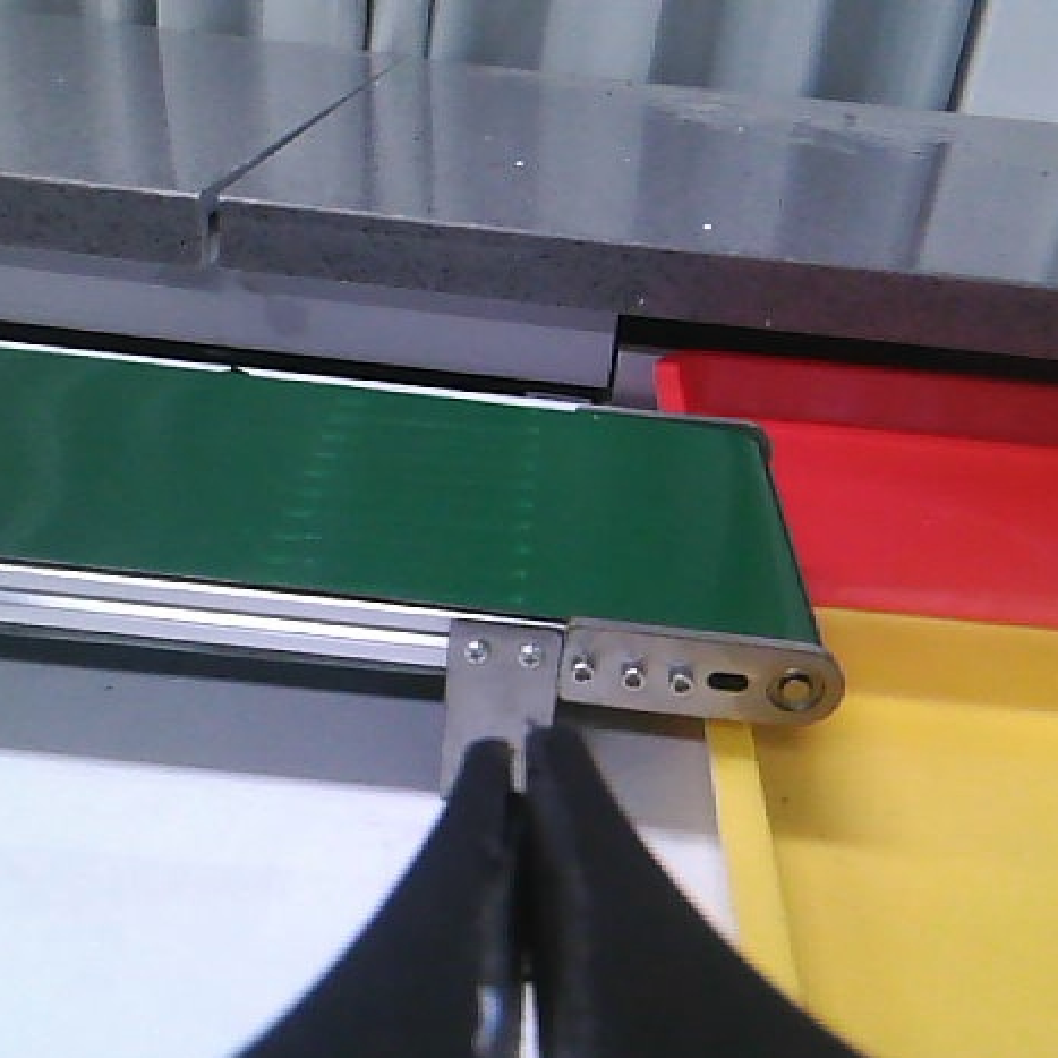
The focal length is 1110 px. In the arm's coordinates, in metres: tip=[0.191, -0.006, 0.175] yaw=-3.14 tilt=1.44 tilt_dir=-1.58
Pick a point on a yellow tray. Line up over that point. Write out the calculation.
Yellow tray: at (986, 866)
Going straight down, the gripper lands: below the image
Offset right in the image ≈ 0.150 m
Offset up in the image ≈ 0.167 m
Image right, in the arm's axes = (cos(yaw), sin(yaw)) = (cos(-3.14), sin(-3.14)) = (-1.000, -0.002)
Image up, in the arm's axes = (-sin(yaw), cos(yaw)) = (0.002, -1.000)
Move = offset right · image right + offset up · image up = 0.150 · (-1.000, -0.002) + 0.167 · (0.002, -1.000) = (-0.150, -0.167) m
Goal = tip + move = (0.191, -0.006) + (-0.150, -0.167) = (0.041, -0.173) m
Length of the move = √((-0.150)² + (-0.167)²) = 0.224 m
Lined up to begin with (within 0.02 m)? 0.224 ≥ 0.02, so no
